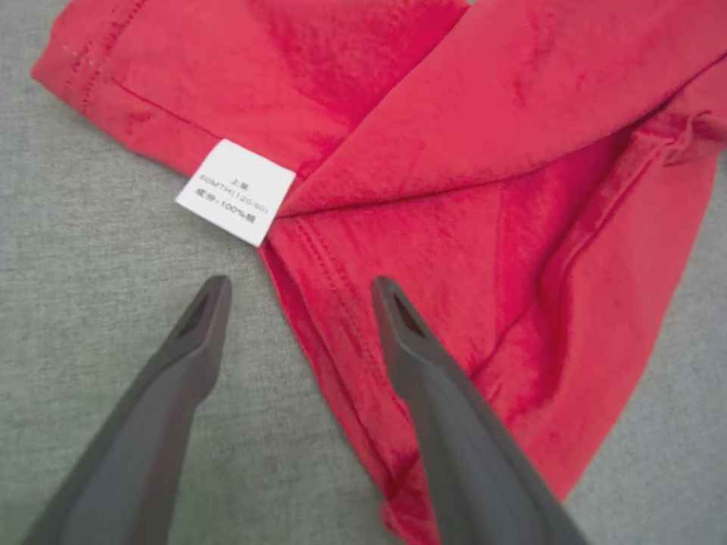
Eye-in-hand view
Query: how far behind the spot at pixel (191, 393), depth-wise, is the garment located at (473, 189)?
Result: Around 6.9 centimeters
Query: Find the distance between the label located at (235, 191) and the camera.
Result: Around 10.5 centimeters
Query: If I drew a straight line from the garment located at (473, 189) to the spot at pixel (191, 393), how long would it be?
Result: Around 11.6 centimeters
Query: Please report the distance between the lens and the spot at pixel (306, 169).
Result: Around 12.1 centimeters
Query: Is the spot at pixel (79, 283) further back in the scene than the spot at pixel (507, 145)?
Result: No
Query: camera to the spot at pixel (81, 70) distance pls
Result: Around 10.0 centimeters
